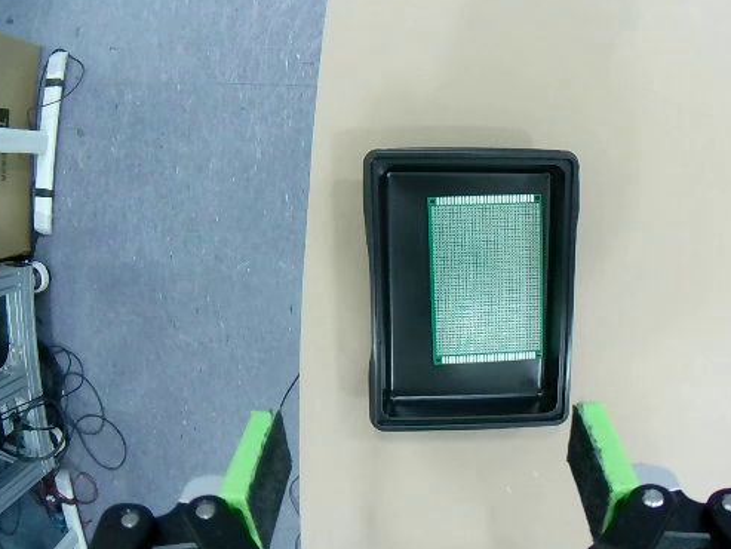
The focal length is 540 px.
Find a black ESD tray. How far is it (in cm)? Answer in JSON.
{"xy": [417, 393], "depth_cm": 38.1}
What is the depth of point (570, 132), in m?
0.36
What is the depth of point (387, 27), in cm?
34.8
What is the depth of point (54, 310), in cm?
123.4
